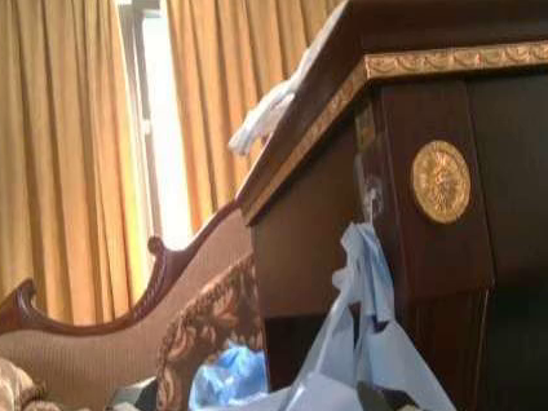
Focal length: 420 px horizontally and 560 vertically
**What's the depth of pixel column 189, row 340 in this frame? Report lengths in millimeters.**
About 1540mm

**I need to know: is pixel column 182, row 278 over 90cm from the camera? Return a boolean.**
True

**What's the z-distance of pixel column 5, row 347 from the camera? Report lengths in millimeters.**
About 1608mm

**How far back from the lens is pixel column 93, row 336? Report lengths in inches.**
About 67.9in

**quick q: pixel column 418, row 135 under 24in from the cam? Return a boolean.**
True

